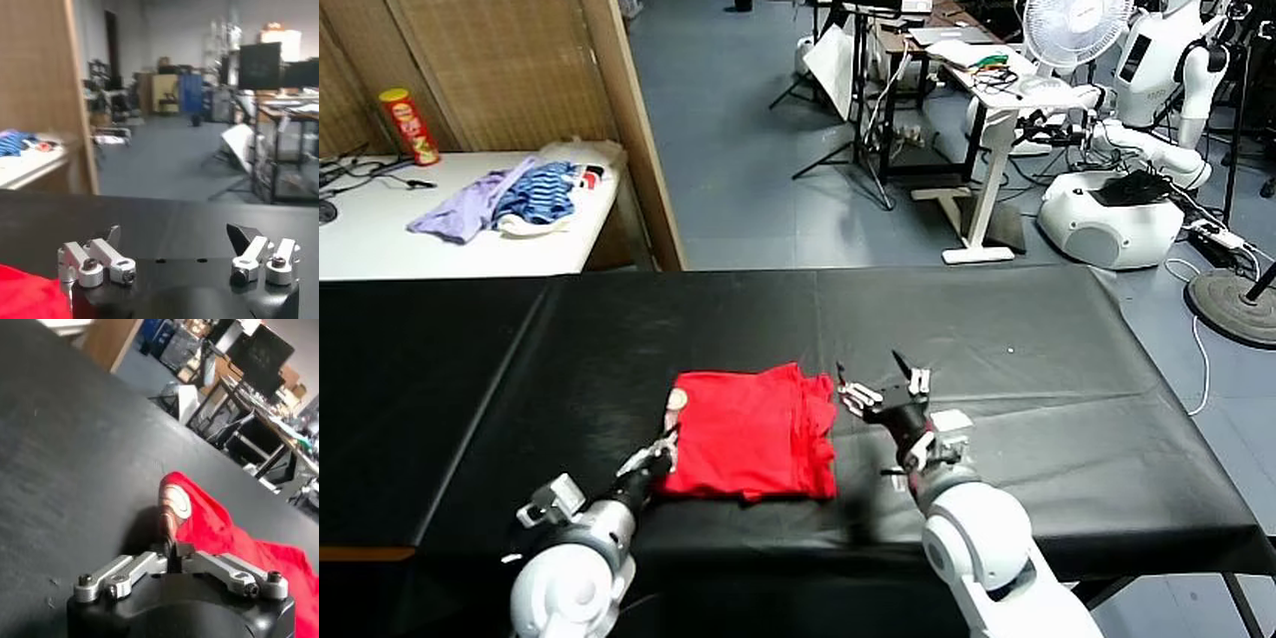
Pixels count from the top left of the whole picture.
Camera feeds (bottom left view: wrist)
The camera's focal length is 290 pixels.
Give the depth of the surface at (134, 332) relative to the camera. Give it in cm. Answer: 90.9 cm
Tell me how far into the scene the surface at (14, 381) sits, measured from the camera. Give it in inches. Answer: 12.4 in
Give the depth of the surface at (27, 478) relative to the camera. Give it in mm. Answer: 220 mm
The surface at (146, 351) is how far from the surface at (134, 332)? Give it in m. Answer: 4.900 m
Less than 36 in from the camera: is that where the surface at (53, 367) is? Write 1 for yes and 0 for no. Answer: 1
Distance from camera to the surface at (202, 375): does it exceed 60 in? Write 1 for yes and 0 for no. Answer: 1
